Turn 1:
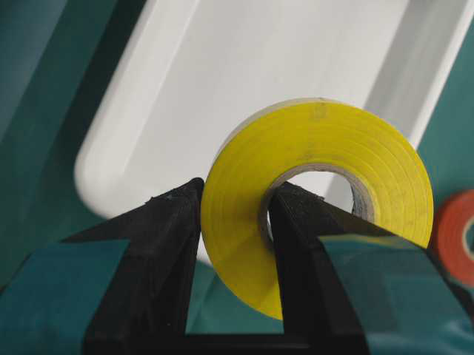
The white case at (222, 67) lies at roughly 387 mm from the camera.
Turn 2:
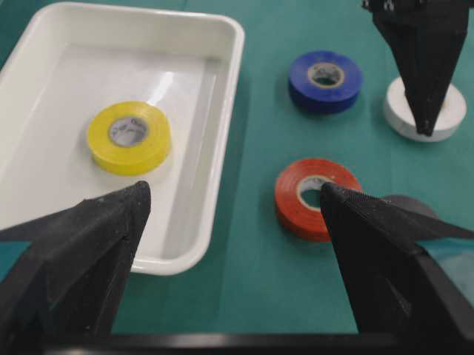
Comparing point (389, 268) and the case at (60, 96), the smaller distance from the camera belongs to point (389, 268).
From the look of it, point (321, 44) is 536 mm from the camera.
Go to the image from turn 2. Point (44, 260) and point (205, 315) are 281 mm apart.
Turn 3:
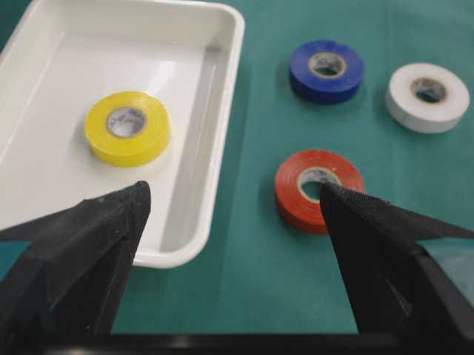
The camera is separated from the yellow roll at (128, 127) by 439 mm.
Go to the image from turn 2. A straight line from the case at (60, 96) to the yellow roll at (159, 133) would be 132 mm long.
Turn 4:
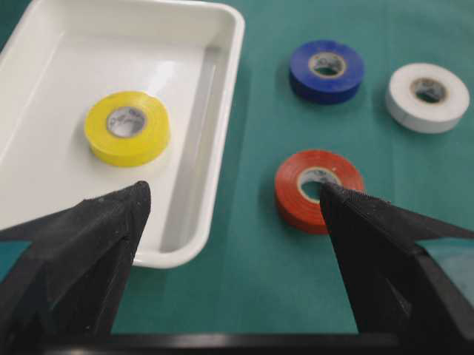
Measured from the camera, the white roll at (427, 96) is 470 mm away.
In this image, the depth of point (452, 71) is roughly 495 mm.
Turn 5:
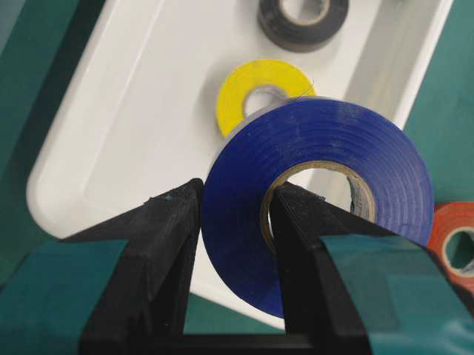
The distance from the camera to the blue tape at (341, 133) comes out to 141 mm.
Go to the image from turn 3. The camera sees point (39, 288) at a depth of 89 mm.
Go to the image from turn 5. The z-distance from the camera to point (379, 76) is 361 mm.
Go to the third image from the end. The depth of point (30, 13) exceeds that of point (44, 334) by 385 mm.
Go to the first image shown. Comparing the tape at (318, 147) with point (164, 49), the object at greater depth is point (164, 49).
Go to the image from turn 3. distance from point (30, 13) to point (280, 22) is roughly 266 mm
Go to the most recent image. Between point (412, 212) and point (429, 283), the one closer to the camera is point (429, 283).
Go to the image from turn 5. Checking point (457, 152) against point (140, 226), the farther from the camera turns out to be point (457, 152).
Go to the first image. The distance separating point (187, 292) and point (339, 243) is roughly 67 mm.
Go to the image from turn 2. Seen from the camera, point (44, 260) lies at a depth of 92 mm.
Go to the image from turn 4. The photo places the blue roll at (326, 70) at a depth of 487 mm.
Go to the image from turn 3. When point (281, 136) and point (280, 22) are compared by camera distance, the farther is point (280, 22).
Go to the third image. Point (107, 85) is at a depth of 476 mm.
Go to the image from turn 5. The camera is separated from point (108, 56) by 334 mm.
